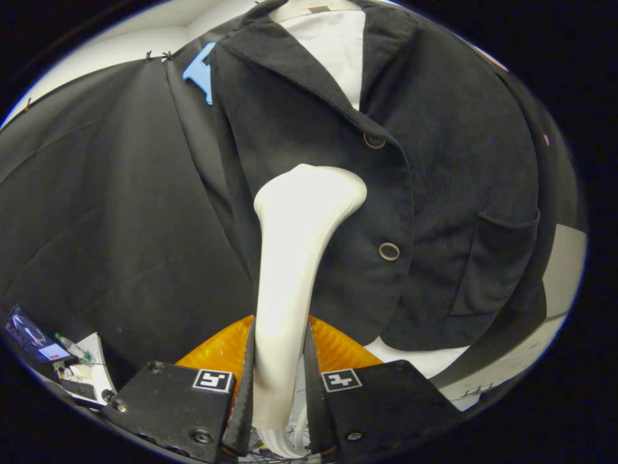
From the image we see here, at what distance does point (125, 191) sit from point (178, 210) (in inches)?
10.23

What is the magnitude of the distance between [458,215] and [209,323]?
3.797 feet

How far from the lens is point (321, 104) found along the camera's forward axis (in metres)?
0.158

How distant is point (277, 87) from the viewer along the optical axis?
162 mm

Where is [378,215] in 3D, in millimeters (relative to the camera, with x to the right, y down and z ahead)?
(69, -18, 196)

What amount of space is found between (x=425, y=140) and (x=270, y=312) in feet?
0.646

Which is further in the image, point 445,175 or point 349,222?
point 349,222

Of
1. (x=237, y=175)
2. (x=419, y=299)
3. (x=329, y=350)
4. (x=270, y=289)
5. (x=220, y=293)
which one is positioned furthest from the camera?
(x=220, y=293)

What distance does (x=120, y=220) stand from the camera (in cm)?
54.0

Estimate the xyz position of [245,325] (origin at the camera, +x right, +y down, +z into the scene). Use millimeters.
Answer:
(-40, 70, 118)

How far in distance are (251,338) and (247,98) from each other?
26.7cm

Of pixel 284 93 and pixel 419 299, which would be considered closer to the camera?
pixel 284 93

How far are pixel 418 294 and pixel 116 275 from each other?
3.157 feet

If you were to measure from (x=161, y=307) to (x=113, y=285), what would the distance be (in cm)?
26.5

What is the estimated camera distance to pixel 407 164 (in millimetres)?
161

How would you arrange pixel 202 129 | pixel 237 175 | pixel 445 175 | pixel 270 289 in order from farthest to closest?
pixel 202 129, pixel 237 175, pixel 445 175, pixel 270 289

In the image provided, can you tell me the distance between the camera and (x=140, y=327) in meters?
0.610

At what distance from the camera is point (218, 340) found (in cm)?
9.4

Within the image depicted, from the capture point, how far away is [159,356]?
2.174 feet

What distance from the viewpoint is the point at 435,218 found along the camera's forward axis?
17.1 cm

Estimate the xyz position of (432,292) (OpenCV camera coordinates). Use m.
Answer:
(0.148, 0.079, 0.202)

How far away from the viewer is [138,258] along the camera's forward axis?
2.034ft

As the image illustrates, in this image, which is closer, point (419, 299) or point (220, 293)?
point (419, 299)
